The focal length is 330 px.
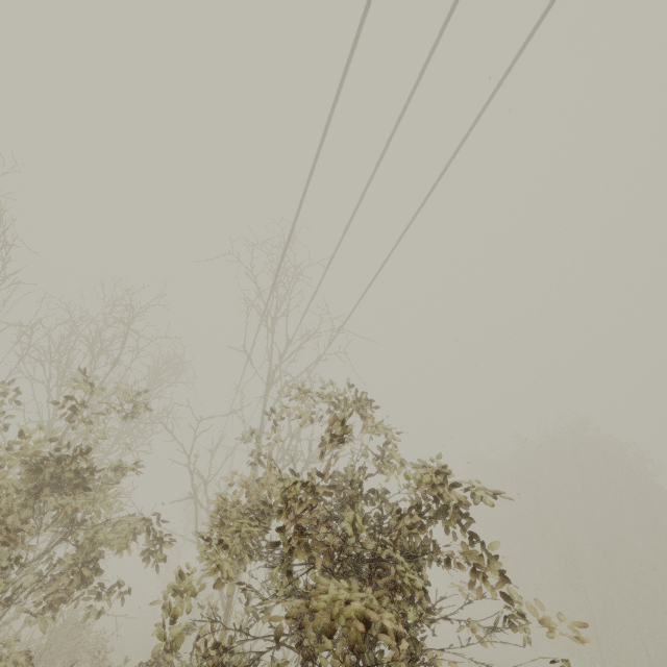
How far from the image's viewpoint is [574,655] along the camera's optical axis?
1958 cm

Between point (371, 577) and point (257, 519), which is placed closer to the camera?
point (371, 577)

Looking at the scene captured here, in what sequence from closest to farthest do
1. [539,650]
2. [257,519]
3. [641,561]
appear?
[257,519]
[641,561]
[539,650]

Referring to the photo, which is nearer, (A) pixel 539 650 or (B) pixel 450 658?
(B) pixel 450 658

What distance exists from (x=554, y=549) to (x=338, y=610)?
22198 mm

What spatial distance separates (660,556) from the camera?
2250 cm

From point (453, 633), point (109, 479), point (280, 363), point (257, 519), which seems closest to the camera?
point (257, 519)

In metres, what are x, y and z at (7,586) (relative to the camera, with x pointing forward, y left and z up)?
(3.66, 3.58, -2.78)

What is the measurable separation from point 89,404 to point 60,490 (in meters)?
5.08

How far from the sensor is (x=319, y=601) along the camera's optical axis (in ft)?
6.80

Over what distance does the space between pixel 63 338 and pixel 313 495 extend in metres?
8.68

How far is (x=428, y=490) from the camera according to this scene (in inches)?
111

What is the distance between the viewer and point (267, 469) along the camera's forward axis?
2844 mm

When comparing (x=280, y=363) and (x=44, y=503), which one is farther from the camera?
(x=280, y=363)

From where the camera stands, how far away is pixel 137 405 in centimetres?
561

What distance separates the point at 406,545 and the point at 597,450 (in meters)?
26.4

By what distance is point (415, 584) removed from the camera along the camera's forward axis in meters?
2.14

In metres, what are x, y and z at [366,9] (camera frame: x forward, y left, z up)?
(5.12, -0.50, 4.97)

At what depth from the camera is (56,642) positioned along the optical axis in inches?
237
